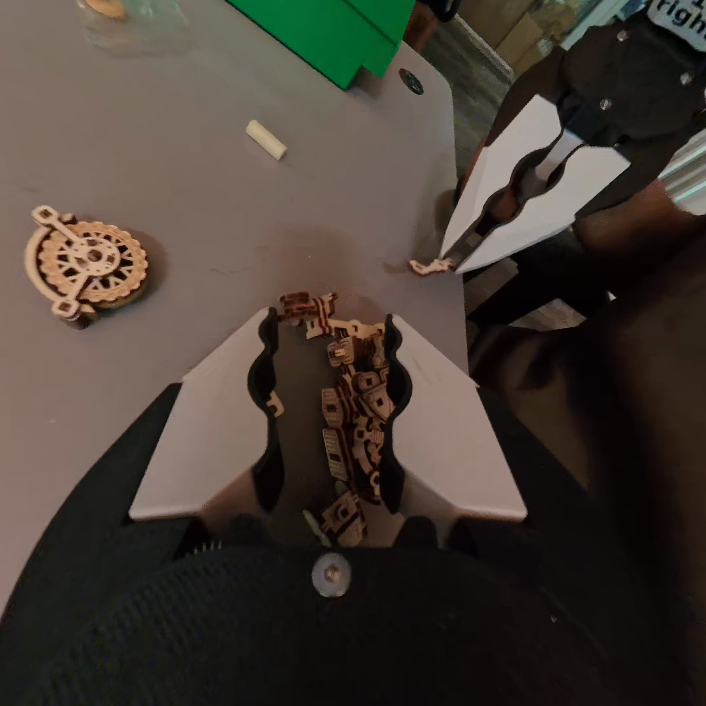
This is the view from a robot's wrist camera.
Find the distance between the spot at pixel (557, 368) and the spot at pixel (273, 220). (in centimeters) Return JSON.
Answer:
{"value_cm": 23.6}
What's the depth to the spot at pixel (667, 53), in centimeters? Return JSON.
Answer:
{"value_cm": 18.2}
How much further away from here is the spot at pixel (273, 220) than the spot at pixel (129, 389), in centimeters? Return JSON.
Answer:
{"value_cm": 6.7}
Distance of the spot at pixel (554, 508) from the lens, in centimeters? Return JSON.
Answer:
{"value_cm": 6.6}
